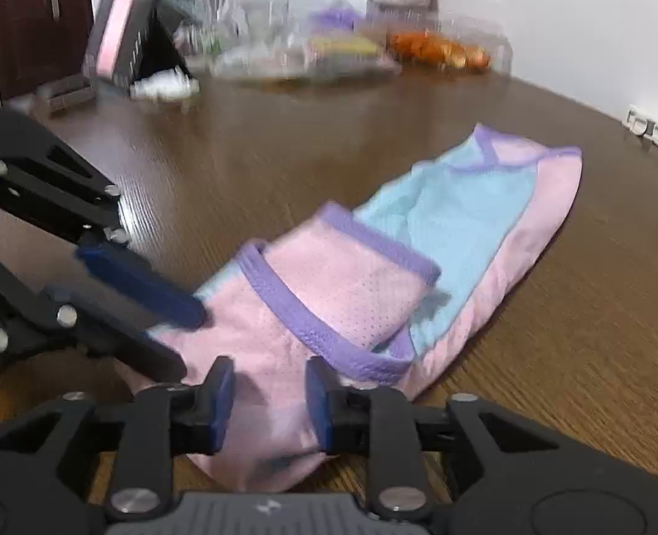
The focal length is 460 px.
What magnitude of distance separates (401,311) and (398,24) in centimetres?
79.2

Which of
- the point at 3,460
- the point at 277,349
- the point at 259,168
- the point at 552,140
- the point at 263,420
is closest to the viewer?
the point at 3,460

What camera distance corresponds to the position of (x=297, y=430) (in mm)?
136

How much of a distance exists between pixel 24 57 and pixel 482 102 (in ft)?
13.826

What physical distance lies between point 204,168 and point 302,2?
4.222ft

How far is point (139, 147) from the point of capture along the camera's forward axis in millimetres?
417

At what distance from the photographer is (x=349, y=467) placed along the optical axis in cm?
15.1

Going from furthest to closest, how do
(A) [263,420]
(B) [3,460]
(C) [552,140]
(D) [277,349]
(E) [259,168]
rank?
(C) [552,140] > (E) [259,168] > (D) [277,349] > (A) [263,420] > (B) [3,460]

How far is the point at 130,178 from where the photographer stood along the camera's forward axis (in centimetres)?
35.7

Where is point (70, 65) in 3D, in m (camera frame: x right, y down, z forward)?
(-2.295, -1.839, 3.347)

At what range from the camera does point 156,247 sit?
27.2 cm

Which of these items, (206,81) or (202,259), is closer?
(202,259)

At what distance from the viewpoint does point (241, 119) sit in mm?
477

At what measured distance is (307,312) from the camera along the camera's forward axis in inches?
6.72

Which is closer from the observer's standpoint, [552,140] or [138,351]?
[138,351]

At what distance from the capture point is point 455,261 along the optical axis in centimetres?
23.3

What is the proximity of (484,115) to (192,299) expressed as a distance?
0.450 m

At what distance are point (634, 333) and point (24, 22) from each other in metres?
4.512

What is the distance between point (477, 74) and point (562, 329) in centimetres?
61.4

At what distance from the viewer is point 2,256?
10.23 inches

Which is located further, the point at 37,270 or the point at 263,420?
the point at 37,270

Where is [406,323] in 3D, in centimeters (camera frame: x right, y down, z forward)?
(3.1, 2.3, 18.2)

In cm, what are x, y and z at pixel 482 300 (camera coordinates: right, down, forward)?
(7.4, 1.6, 21.0)
